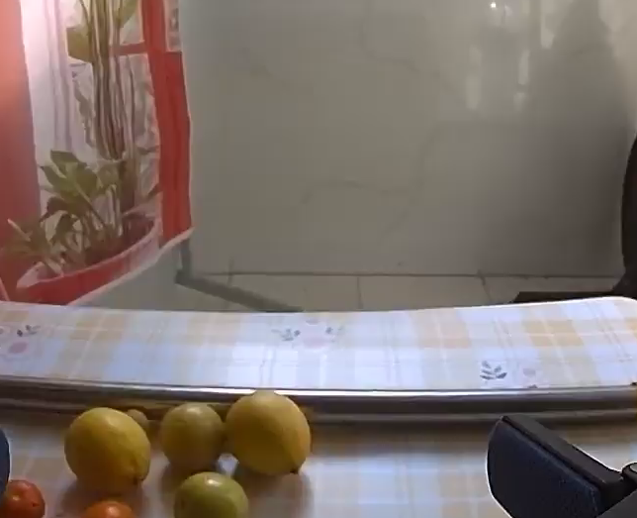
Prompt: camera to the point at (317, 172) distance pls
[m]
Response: Approximately 1.604 meters.

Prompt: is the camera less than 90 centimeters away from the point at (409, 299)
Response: No.

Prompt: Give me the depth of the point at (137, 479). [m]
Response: I'd say 0.460 meters.

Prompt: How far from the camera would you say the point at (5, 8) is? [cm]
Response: About 97.3 centimeters.

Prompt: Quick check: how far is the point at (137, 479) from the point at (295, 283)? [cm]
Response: Just about 121.6 centimeters.

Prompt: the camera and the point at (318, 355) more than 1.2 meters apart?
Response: No.

